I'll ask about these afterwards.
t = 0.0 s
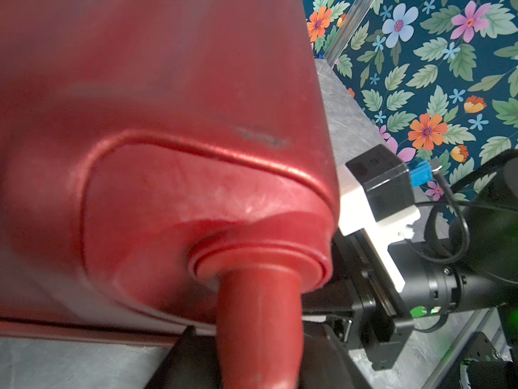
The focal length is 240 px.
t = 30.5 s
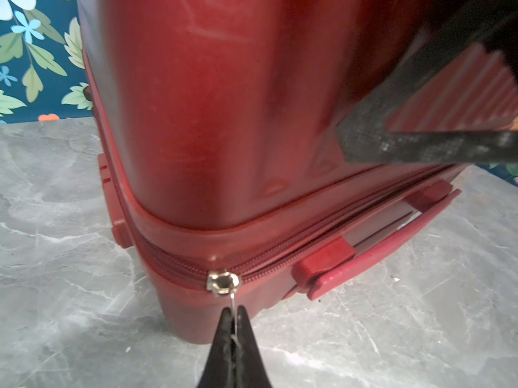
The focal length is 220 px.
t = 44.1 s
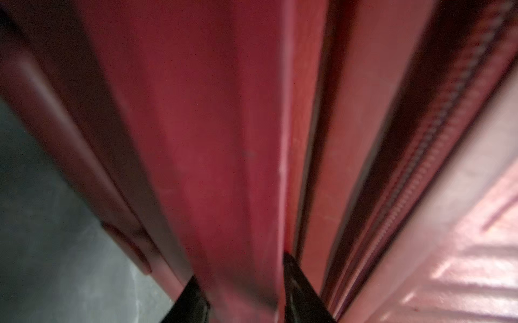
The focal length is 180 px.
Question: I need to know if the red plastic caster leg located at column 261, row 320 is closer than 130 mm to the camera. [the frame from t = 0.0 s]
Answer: Yes.

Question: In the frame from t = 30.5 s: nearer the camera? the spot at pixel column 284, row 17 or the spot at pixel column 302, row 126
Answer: spot at pixel column 284, row 17

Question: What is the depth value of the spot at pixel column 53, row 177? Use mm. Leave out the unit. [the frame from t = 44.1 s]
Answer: 75

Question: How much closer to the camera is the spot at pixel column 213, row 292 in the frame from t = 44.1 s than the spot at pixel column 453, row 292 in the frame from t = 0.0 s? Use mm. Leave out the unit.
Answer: 107

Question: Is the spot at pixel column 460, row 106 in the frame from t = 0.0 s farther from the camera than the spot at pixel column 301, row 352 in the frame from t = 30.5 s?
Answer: Yes.

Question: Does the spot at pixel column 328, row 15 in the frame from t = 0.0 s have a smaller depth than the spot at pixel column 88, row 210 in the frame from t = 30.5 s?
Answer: No.

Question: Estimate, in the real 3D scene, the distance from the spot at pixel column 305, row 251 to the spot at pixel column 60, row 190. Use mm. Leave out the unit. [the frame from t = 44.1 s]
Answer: 115

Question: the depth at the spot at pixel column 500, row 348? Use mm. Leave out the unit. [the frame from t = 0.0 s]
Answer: 409

